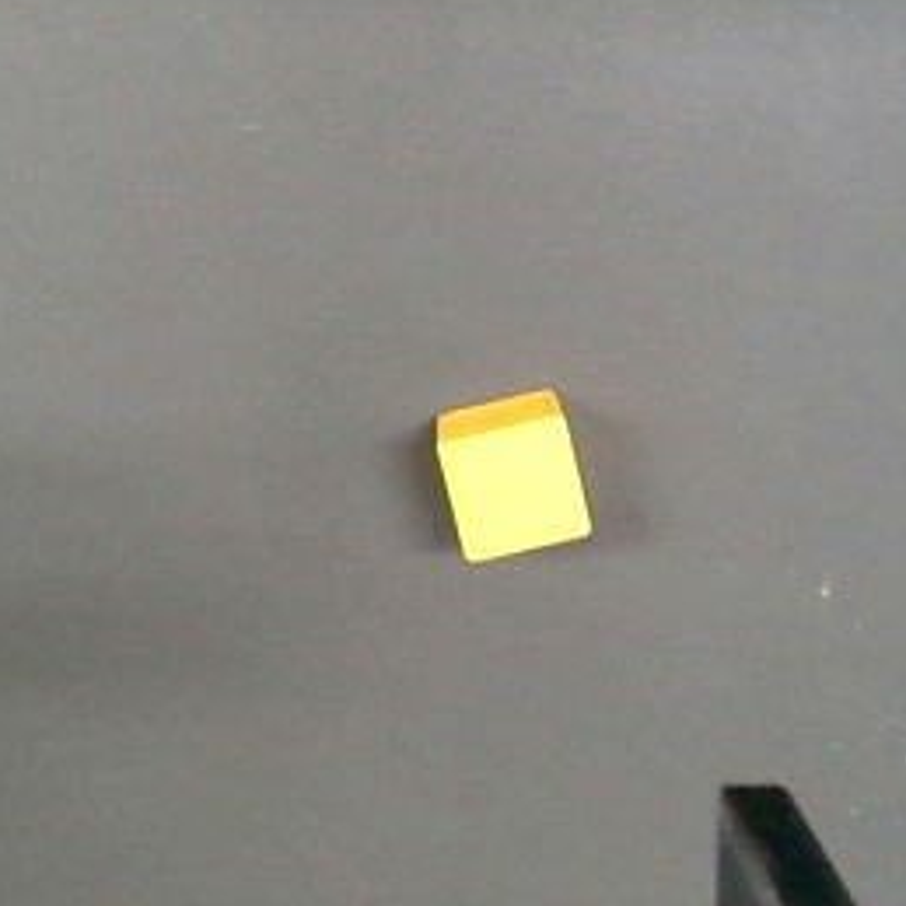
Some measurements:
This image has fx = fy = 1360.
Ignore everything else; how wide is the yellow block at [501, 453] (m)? It measures about 0.049 m.
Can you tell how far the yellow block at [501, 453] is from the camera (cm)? The yellow block at [501, 453] sits about 51.7 cm away.
